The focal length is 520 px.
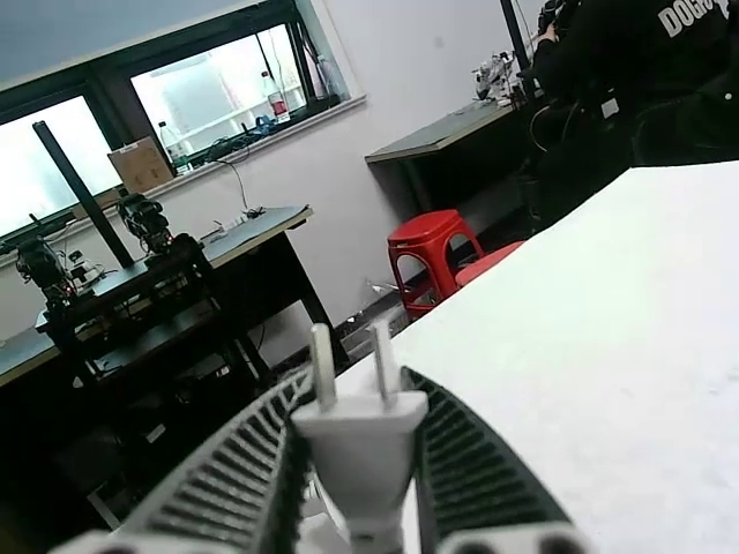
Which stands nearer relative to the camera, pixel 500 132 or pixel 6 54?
pixel 6 54

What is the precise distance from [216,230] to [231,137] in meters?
0.447

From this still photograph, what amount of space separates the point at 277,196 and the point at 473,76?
48.55 inches

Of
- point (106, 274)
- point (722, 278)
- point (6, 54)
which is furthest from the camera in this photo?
point (6, 54)

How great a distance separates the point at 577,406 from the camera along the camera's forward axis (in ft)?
1.149

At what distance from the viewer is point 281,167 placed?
2.245m

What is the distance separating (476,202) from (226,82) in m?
1.261

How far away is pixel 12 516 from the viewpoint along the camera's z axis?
1.347 meters

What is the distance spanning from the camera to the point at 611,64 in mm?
1730

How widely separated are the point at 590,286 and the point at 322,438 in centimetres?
44.2

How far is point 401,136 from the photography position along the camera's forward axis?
252.0cm

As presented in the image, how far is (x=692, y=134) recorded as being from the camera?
4.876 ft

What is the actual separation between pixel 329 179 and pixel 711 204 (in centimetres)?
193.7

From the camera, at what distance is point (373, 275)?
8.175 feet

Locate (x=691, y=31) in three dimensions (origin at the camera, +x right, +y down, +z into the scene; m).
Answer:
(0.940, -0.722, 1.523)

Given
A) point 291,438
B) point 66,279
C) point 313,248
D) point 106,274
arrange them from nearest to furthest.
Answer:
point 291,438 → point 66,279 → point 106,274 → point 313,248

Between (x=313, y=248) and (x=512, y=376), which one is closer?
(x=512, y=376)

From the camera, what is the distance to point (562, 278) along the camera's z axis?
1.716ft

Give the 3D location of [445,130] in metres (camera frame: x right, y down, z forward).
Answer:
(0.318, -0.627, 2.225)

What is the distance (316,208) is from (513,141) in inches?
40.51

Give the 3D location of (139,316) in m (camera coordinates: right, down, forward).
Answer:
(-0.621, 0.104, 1.400)

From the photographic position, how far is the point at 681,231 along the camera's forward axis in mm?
507

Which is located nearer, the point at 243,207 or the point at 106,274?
the point at 106,274
